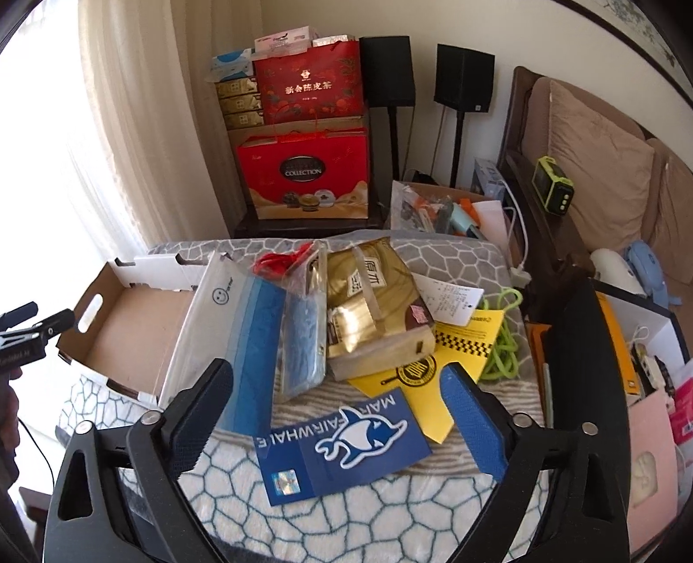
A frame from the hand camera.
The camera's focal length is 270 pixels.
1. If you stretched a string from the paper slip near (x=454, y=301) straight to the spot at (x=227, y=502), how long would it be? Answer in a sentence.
Taking depth into account, the paper slip near (x=454, y=301) and the spot at (x=227, y=502) are 289 millimeters apart.
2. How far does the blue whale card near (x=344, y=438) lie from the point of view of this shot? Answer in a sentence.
The scene depth at the blue whale card near (x=344, y=438) is 199 millimeters.
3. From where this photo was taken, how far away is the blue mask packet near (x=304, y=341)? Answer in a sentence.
The blue mask packet near (x=304, y=341) has a depth from the camera of 235 millimeters.
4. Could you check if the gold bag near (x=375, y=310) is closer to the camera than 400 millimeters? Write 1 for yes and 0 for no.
1
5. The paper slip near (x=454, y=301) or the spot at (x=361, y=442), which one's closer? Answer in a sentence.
In the comparison between the spot at (x=361, y=442) and the paper slip near (x=454, y=301), the closer to the camera is the spot at (x=361, y=442).
